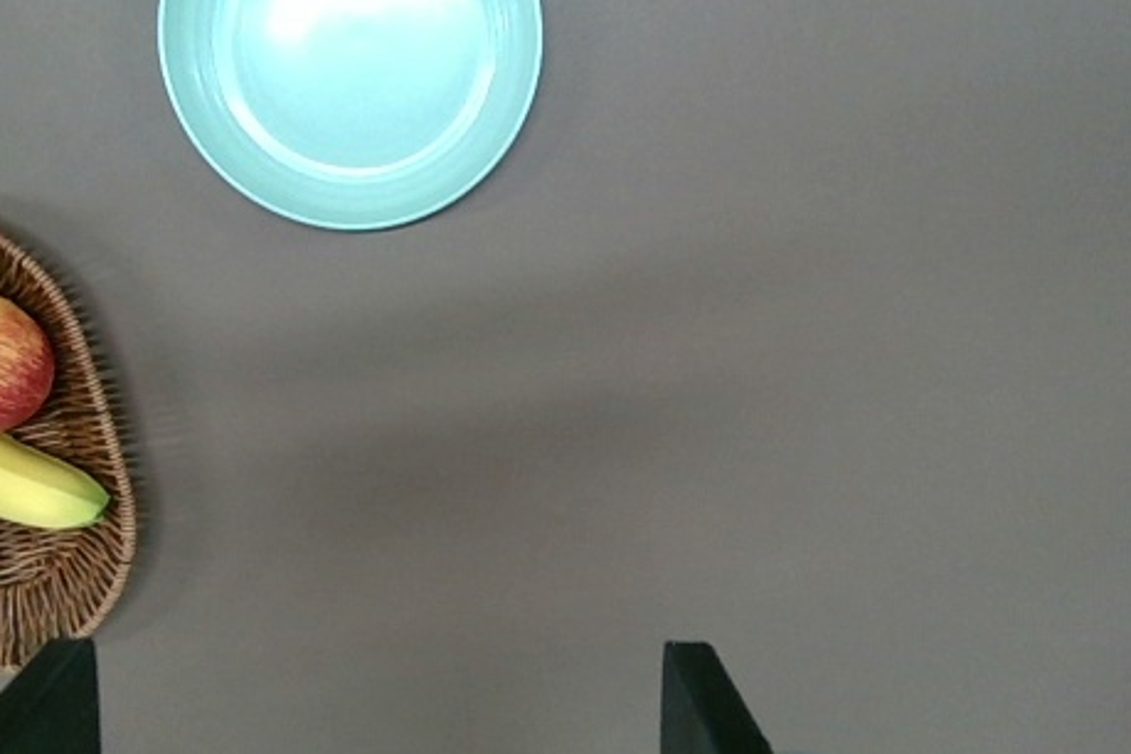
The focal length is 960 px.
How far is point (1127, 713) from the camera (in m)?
0.595
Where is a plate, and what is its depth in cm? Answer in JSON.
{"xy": [351, 8], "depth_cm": 50.5}
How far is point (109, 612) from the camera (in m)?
0.580
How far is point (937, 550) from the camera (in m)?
0.573
